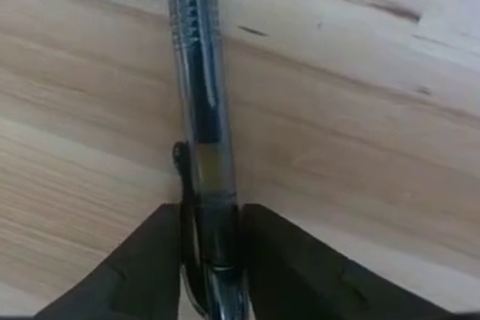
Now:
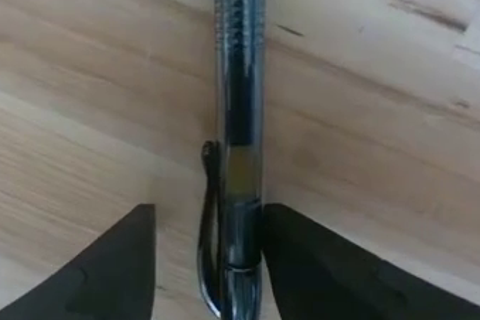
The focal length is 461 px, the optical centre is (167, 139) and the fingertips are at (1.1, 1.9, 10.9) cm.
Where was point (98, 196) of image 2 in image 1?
[77, 206]
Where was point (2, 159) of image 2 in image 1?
out of view
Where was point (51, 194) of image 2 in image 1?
[30, 208]
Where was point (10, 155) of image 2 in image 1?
out of view
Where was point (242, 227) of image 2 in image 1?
[219, 224]
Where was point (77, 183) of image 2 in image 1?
[54, 195]
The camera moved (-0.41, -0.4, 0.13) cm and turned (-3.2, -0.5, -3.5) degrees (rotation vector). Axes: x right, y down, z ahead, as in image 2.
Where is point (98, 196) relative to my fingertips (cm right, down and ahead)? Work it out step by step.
Match in image 1: (77, 206)
Lens distortion: small
Without the rotation = (77, 206) rotated by (3.2, 0.5, 3.5) degrees = (79, 174)
Parallax in y = 174 - 196 = -22 px
Pixels from centre = 174 - 139 = 35 px
Depth = (focal length * move down - pixels from centre * move ahead) / parallax = (461 * (-0.4) - 35 * 0.13) / (-22) = (-184.4 - 4.55) / (-22) = -188.95 / (-22) = 8.6 cm
Right of the camera = (x - centre x) * depth / focal length = (98 - 167) * 8.6 / 461 = -1.3 cm
Down from the camera = (y - centre y) * depth / focal length = (196 - 139) * 8.6 / 461 = 1.1 cm
Offset = (right, down, depth) - fingertips = (-1.3, 1.1, 8.6) - (1.1, 1.9, 10.9) = (-2.4, -0.8, -2.3) cm
Is that point where the fingertips would close? maybe
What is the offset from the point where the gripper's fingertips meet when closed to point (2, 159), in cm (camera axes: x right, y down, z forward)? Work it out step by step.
Match in image 1: out of view, so can't triangulate
Estimated depth: about 9.0 cm
Right of the camera = (x - centre x) * depth / focal length = (2 - 167) * 9.0 / 461 = -3.2 cm
Down from the camera = (y - centre y) * depth / focal length = (159 - 139) * 9.0 / 461 = 0.4 cm
Offset = (right, down, depth) - fingertips = (-3.2, 0.4, 9.0) - (1.1, 1.9, 10.9) = (-4.3, -1.5, -1.9) cm
Is that point where the fingertips would close? no
